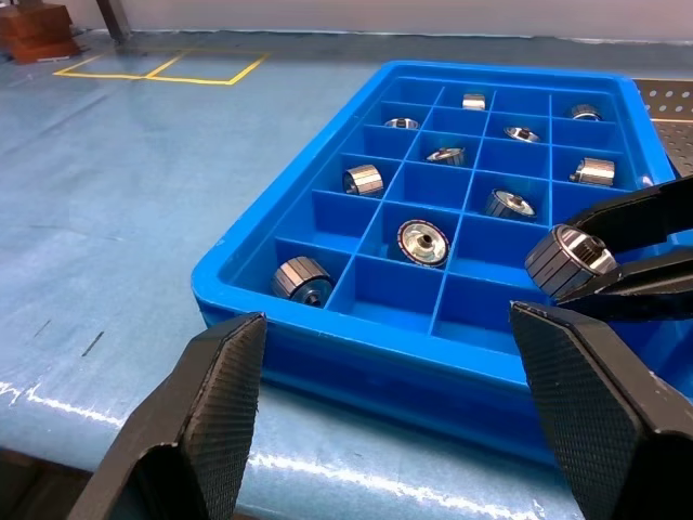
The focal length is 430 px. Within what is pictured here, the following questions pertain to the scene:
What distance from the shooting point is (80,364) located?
231mm

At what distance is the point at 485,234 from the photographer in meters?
0.257

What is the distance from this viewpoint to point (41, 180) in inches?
15.42

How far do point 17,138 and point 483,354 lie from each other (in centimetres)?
54.9

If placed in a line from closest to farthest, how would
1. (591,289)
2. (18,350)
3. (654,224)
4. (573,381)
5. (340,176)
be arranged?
1. (573,381)
2. (591,289)
3. (654,224)
4. (18,350)
5. (340,176)

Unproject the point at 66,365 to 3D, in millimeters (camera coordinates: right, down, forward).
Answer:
(-154, 55, 230)

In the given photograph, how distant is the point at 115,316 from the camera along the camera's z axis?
256 mm

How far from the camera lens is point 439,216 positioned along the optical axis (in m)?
0.260

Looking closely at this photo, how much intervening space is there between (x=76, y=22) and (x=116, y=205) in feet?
2.328

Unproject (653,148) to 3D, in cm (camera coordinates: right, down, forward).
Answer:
(19.7, -7.5, 27.4)

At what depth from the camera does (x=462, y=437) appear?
178mm

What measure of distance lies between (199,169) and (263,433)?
0.277 meters

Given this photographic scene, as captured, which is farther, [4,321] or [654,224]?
[4,321]

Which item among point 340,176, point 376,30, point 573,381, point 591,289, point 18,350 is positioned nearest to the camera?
point 573,381

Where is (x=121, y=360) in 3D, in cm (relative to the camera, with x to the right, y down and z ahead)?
(-12.4, 5.2, 23.1)

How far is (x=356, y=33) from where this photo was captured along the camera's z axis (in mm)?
711

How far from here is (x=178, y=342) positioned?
23.9 centimetres

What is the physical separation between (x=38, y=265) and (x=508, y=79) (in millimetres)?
409

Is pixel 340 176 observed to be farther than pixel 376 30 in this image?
No

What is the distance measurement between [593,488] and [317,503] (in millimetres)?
130

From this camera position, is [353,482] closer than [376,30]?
Yes

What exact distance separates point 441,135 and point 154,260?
23.2cm

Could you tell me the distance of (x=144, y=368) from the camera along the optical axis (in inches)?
8.94
